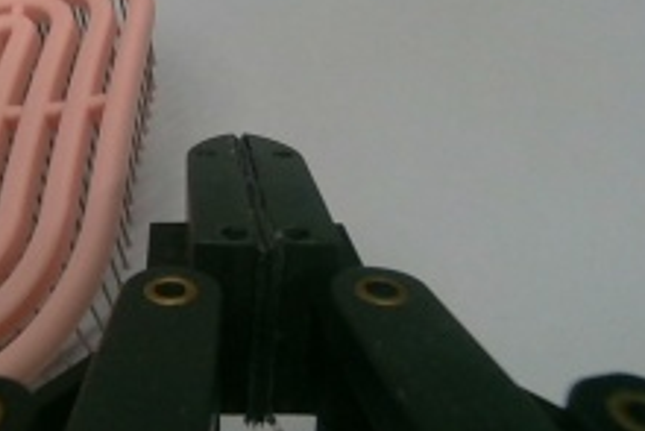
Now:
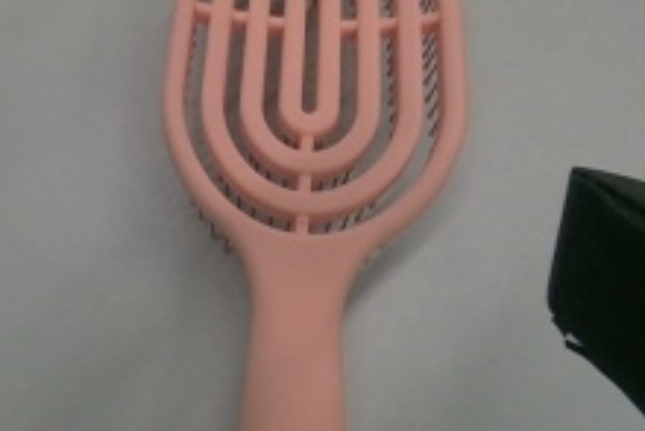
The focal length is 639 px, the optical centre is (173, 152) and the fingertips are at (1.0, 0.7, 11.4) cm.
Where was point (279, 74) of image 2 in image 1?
out of view
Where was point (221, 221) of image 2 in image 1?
out of view
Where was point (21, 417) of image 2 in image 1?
out of view
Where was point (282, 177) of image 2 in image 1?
out of view
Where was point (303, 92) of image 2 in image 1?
out of view
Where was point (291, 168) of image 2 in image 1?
out of view
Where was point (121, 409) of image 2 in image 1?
out of view
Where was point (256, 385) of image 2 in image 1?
out of view
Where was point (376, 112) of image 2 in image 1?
[15, 219]
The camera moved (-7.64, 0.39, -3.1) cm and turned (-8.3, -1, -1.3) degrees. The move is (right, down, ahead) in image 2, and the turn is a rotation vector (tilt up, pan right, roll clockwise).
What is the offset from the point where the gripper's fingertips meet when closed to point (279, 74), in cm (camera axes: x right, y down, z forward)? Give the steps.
Same point in image 1: out of view, so can't triangulate
Depth by eye ≈ 16.4 cm
Right of the camera = (x - centre x) * depth / focal length = (279 - 173) * 16.4 / 639 = 2.7 cm
Down from the camera = (y - centre y) * depth / focal length = (74 - 152) * 16.4 / 639 = -2.0 cm
From the fingertips = (right, down, depth) - fingertips = (2.7, -2.0, 16.4) - (1.0, 0.7, 11.4) = (1.7, -2.7, 5.0) cm
Between the fingers? no
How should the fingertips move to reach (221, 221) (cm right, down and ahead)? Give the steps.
Same point in image 1: out of view, so can't triangulate
Depth by eye ≈ 15.1 cm
Right of the camera = (x - centre x) * depth / focal length = (221 - 173) * 15.1 / 639 = 1.1 cm
Down from the camera = (y - centre y) * depth / focal length = (221 - 152) * 15.1 / 639 = 1.6 cm
From the fingertips = (right, down, depth) - fingertips = (1.1, 1.6, 15.1) - (1.0, 0.7, 11.4) = (0.1, 0.9, 3.7) cm
Between the fingers? no
